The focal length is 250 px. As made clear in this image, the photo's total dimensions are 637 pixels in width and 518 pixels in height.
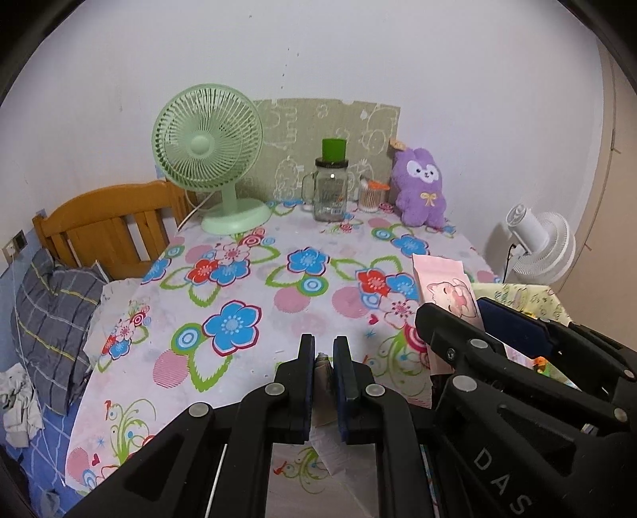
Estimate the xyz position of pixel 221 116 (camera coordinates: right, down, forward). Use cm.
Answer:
(-16.3, -26.6, 31.6)

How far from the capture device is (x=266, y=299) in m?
0.35

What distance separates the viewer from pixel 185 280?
381 millimetres

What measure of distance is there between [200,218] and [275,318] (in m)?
0.41

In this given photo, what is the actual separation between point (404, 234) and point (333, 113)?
0.35 metres

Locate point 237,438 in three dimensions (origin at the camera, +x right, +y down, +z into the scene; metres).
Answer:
(-0.022, 0.041, 0.051)

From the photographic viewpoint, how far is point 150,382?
0.23m

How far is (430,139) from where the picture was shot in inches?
21.57

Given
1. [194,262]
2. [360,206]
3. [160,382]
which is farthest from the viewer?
[360,206]

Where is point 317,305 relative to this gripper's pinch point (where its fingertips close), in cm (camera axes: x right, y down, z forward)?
(-0.5, 0.4, 21.7)

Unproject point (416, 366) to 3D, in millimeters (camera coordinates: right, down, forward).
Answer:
(116, 107, 270)

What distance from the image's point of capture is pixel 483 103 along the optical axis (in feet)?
1.49

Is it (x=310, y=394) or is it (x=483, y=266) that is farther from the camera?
(x=483, y=266)

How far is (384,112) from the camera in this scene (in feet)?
1.66

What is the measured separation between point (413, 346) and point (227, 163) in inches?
16.40

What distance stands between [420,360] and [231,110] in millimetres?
467

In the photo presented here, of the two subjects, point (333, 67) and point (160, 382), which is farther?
point (333, 67)

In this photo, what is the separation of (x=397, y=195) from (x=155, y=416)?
69.0cm

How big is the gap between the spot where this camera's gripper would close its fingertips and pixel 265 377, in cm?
16.1

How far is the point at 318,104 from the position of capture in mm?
492

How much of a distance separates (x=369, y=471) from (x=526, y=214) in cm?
78.0

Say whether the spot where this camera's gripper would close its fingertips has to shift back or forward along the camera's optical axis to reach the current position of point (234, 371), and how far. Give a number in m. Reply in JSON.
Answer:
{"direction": "forward", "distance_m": 0.130}

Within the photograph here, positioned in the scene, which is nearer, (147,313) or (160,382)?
(160,382)

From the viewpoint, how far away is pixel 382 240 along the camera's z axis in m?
0.49

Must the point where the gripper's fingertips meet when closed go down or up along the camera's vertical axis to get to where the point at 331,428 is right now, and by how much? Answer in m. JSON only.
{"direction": "down", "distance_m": 0.038}

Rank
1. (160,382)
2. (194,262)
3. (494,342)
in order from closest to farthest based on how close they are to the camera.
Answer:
1. (494,342)
2. (160,382)
3. (194,262)

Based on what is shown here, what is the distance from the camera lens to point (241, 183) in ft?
2.00
